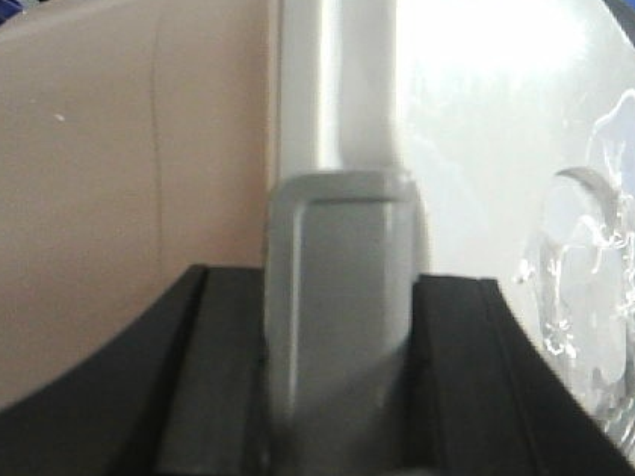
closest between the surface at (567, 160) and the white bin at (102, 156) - the white bin at (102, 156)
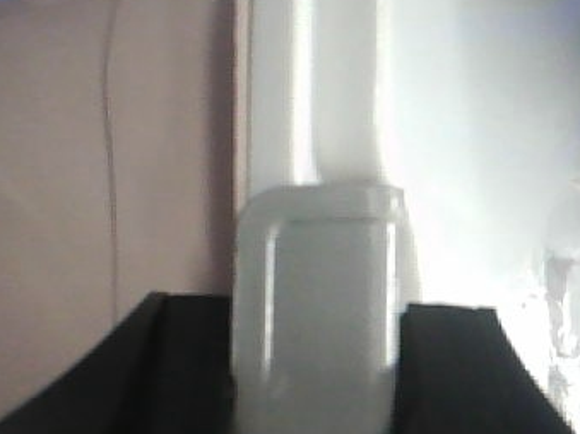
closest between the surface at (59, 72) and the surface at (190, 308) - the surface at (190, 308)
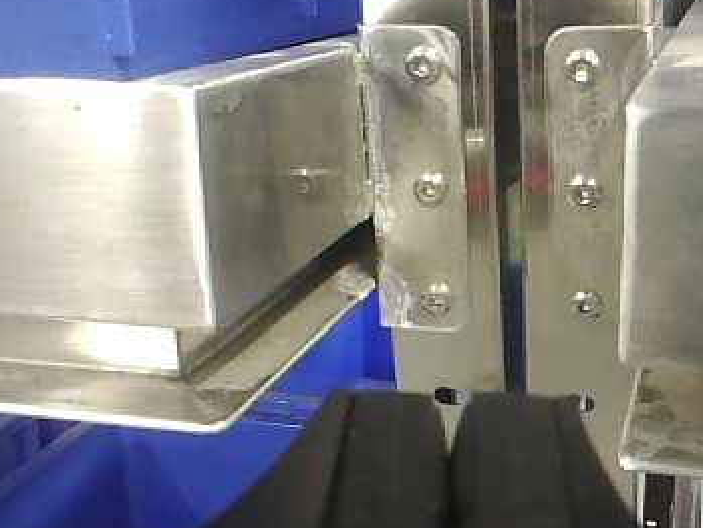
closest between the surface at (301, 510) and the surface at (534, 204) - the surface at (301, 510)
